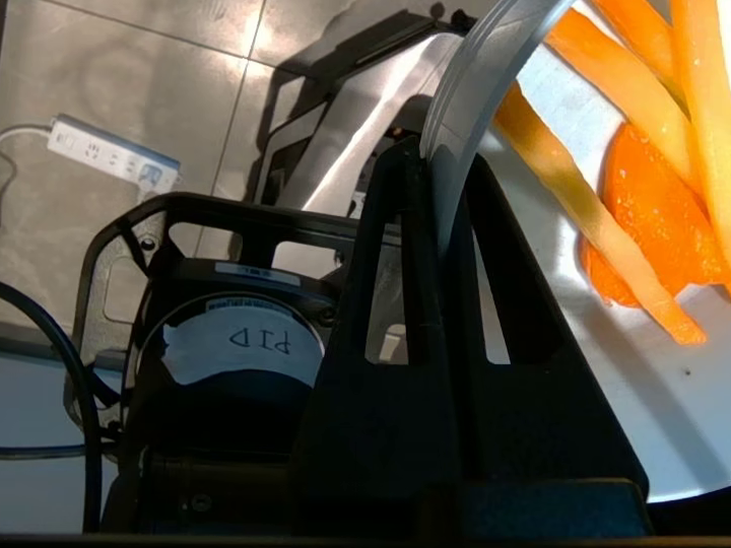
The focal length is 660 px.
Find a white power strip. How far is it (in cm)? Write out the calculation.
Position in the image: (81, 142)
Edges: (51, 131), (176, 182)
Apparent span = √((176 - 51)² + (182 - 131)²) = 135 px
Real span ≈ 21.3 cm
Depth = focal length × real span / apparent span = 660 × 21.3 / 135 = 104.1 cm
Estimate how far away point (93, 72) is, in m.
1.070
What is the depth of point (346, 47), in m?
1.111
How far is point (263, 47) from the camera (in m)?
1.092
